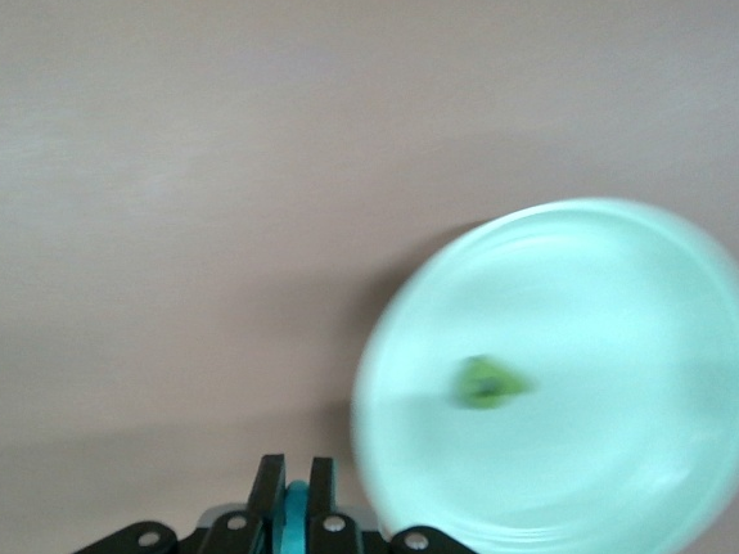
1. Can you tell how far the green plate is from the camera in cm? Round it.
Around 27 centimeters
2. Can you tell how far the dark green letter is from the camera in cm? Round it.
Around 25 centimeters
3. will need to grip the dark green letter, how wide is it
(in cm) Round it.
Around 3 centimeters
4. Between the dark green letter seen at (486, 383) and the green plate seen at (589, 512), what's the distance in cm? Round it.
Around 10 centimeters
